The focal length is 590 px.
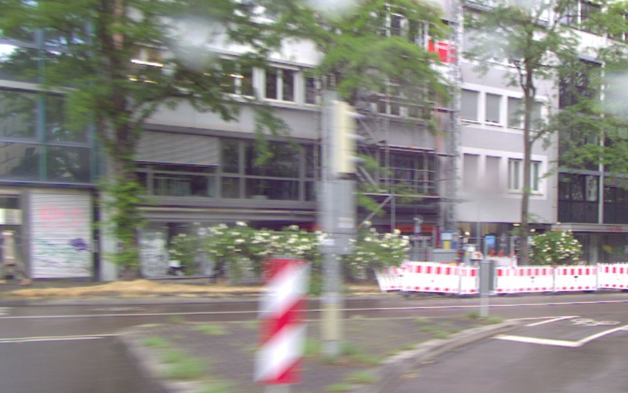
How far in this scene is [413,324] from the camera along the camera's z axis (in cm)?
1043

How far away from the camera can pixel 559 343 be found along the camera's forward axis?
9.41m

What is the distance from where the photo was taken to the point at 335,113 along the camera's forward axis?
7.50m

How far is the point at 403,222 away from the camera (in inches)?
1105

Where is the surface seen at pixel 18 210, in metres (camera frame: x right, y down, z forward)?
(-9.90, 0.51, 21.27)

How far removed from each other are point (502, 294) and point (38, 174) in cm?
1670

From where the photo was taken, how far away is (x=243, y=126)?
24.7 m

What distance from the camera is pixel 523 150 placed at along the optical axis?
25.5m

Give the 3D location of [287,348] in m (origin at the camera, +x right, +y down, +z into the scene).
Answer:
(-0.21, 1.22, 4.91)

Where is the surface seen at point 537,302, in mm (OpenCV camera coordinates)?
(8635, 3880, 21980)

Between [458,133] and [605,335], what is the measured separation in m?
19.7

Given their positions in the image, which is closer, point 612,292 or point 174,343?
point 174,343

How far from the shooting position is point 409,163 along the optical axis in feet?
109

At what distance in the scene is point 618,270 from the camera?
23.7 m

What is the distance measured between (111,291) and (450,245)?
13.2 meters

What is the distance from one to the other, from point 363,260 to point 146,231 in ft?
28.3

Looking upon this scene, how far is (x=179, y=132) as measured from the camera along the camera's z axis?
23.4 metres

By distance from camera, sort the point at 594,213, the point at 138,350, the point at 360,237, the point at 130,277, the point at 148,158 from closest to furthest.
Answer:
the point at 138,350, the point at 130,277, the point at 360,237, the point at 148,158, the point at 594,213

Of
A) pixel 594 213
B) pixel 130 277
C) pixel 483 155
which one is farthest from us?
pixel 594 213

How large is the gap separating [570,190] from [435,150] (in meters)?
17.3

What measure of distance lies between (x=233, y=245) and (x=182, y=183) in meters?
6.20

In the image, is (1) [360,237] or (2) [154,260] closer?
(1) [360,237]

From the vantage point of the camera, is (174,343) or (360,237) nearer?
(174,343)
